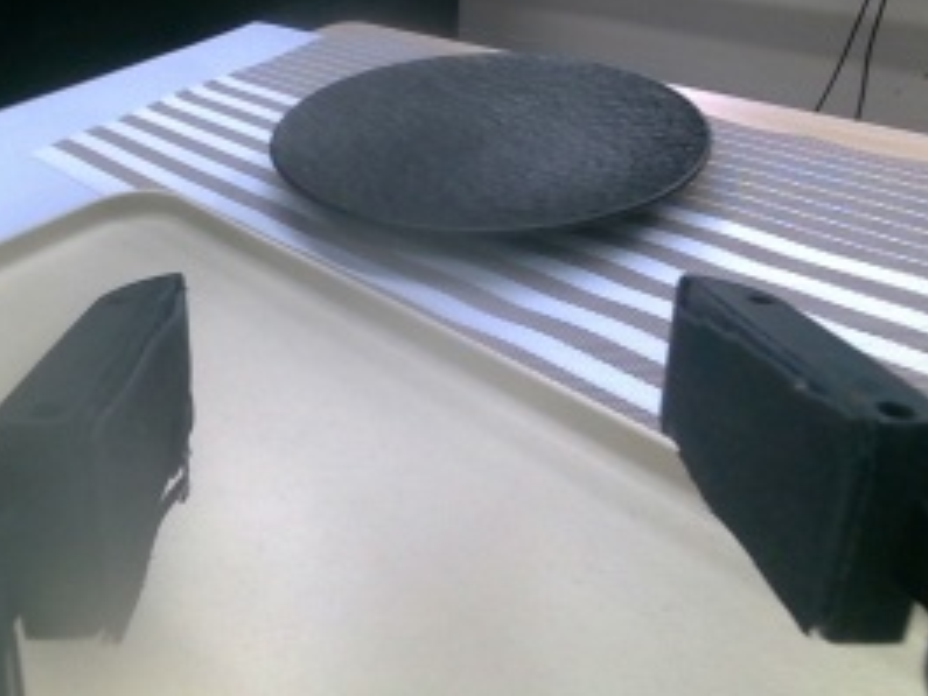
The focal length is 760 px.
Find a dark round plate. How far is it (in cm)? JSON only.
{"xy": [471, 145], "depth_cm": 38.7}
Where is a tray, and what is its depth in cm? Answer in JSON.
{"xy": [446, 533], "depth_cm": 20.0}
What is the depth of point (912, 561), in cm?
7.2
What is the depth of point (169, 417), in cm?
8.9
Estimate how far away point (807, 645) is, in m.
0.167
